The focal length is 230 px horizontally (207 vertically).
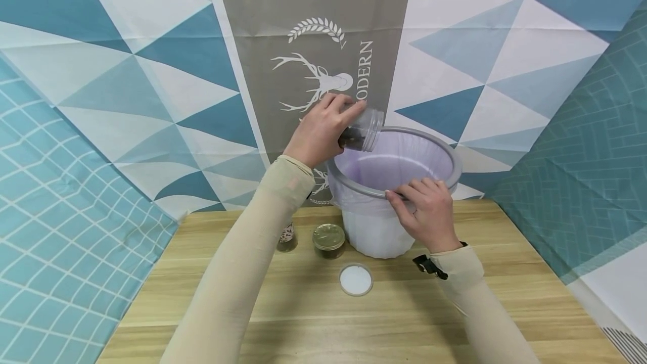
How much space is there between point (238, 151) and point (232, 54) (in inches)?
9.42

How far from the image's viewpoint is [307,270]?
0.585 meters

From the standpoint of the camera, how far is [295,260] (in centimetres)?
60.2

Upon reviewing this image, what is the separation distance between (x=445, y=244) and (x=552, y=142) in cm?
45.3

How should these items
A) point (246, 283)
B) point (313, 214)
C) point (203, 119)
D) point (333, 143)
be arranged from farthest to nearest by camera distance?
point (313, 214), point (203, 119), point (333, 143), point (246, 283)

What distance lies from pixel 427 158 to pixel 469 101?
164 millimetres

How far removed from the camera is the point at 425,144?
539mm

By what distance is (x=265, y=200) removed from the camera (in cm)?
31.2

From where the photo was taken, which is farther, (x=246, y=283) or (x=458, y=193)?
(x=458, y=193)

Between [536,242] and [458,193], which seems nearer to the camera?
[536,242]

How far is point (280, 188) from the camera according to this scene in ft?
1.034

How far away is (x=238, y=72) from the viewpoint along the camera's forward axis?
0.436 meters

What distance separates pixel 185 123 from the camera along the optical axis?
522 millimetres

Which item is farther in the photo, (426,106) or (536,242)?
(536,242)

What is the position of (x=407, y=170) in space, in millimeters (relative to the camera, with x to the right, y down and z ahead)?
(198, -32, 595)

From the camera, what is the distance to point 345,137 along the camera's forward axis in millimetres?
390

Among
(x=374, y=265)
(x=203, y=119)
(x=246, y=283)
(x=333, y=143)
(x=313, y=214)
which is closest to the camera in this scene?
(x=246, y=283)

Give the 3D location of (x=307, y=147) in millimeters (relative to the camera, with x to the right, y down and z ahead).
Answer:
(-32, -56, 343)

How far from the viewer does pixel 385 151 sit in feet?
1.996

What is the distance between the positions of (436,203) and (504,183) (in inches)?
19.68

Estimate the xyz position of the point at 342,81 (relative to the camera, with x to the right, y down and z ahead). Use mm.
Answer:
(28, -224, 471)

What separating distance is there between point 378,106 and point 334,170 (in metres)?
0.213

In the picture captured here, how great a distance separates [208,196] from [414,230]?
0.605 meters
